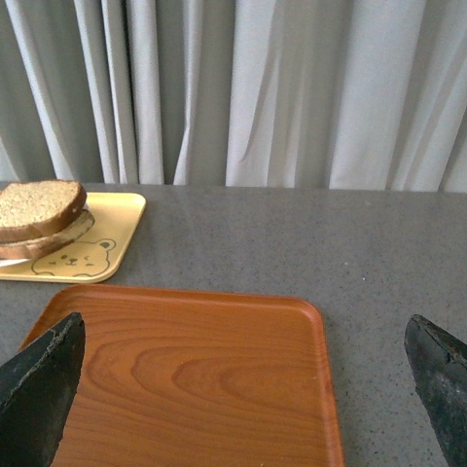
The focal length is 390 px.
the wooden tray at column 198, row 378 lateral offset (millimetres): left: 22
end effector to the wooden tray at column 198, row 378 axial (millimetres): 173
the wooden tray at column 198, row 378 offset above or below gripper aim (wrist camera) (millimetres): down: 227
